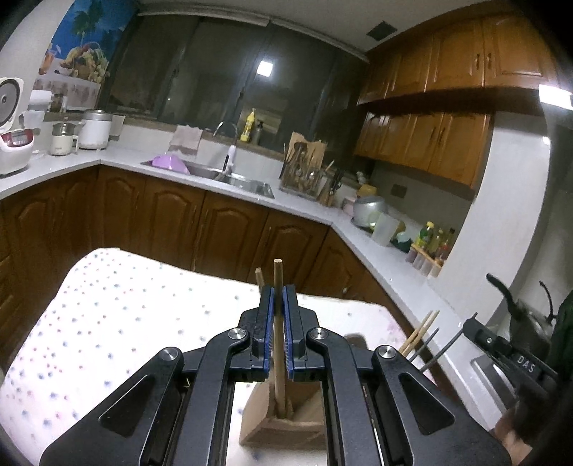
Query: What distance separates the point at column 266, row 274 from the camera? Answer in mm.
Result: I'd estimate 1324 millimetres.
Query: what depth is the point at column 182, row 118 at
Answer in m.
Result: 1.515 metres or so.
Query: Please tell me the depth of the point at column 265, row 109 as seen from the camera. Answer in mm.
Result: It's about 1577 millimetres away.
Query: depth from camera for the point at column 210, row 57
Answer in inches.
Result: About 53.1 inches.
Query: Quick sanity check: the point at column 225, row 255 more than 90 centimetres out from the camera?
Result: yep
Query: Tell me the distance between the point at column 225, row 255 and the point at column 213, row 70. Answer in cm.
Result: Approximately 149.7 centimetres.
